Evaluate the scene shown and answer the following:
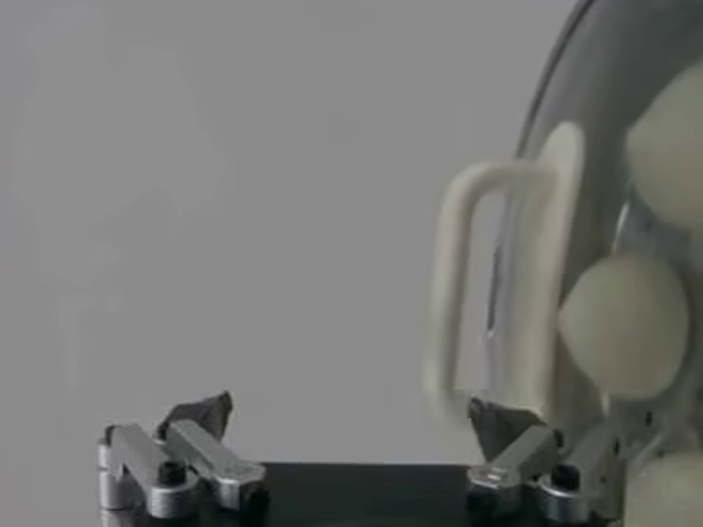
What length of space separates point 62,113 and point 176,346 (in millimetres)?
251

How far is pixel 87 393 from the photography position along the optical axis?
580 millimetres

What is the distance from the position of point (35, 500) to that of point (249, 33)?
1.662 ft

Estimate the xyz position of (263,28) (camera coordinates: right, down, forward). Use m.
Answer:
(-0.083, -0.220, 0.557)

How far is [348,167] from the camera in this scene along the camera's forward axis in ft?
1.854

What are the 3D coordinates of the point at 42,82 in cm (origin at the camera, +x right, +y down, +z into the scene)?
(-29.6, -17.3, 55.9)

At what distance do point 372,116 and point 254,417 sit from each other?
1.022 feet

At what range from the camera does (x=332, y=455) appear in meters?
0.584

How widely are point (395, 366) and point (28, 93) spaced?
1.444ft

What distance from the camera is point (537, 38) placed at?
22.05 inches

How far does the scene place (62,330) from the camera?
0.576 meters

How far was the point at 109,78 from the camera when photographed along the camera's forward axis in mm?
563

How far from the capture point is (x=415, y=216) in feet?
1.870

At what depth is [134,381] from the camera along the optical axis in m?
0.581

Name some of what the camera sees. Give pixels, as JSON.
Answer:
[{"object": "white handle", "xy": [448, 290]}]
